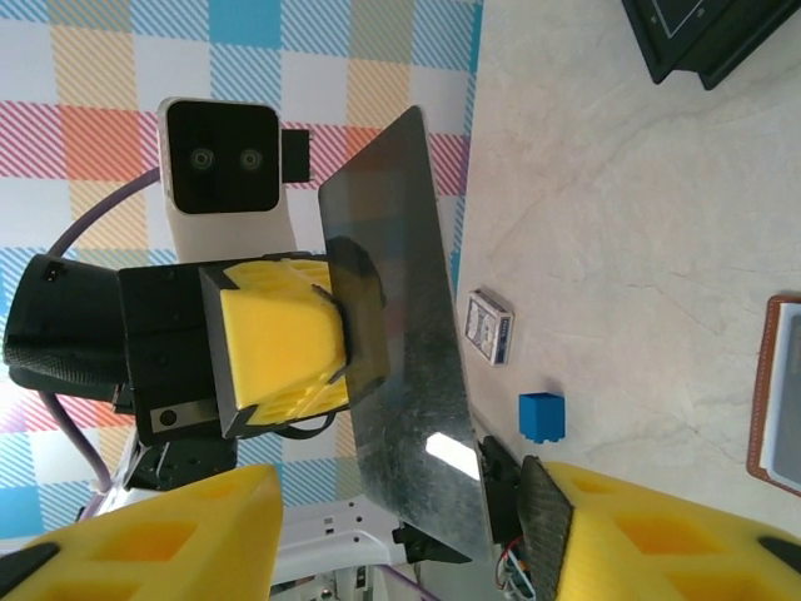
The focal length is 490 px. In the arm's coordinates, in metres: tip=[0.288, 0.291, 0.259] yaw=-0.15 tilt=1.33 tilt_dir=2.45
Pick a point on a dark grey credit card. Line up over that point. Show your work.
Dark grey credit card: pixel (402, 376)
Spot straight below the gripper: (438, 484)
Gap right in the image ≈ -0.010 m
Gap up in the image ≈ 0.020 m
Image right, in the arm's axes = (cos(yaw), sin(yaw)) = (cos(-0.15), sin(-0.15)) = (0.989, -0.149)
Image up, in the arm's axes = (-sin(yaw), cos(yaw)) = (0.149, 0.989)
Move = gap right × image right + gap up × image up = -0.010 × (0.989, -0.149) + 0.020 × (0.149, 0.989) = (-0.007, 0.021) m
New position = tip + move = (0.288, 0.291) + (-0.007, 0.021) = (0.281, 0.312) m
Length of the move = √((-0.007)² + 0.021²) = 0.022 m
Lined up already (within 0.02 m)? 0.022 ≥ 0.02, so no
